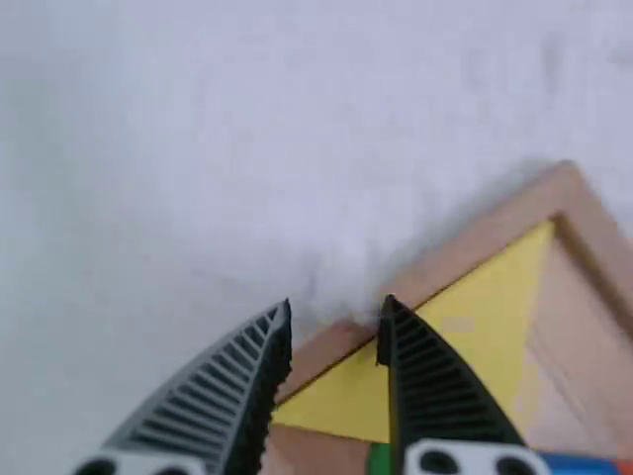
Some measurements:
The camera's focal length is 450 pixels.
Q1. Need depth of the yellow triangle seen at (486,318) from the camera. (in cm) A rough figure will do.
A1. 13 cm

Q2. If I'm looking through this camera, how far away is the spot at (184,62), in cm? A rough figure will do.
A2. 13 cm

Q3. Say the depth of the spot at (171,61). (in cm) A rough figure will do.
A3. 13 cm

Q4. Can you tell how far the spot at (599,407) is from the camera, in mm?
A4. 128 mm

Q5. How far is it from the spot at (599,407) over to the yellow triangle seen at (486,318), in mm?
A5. 42 mm

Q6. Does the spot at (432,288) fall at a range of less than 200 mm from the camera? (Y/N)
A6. Y

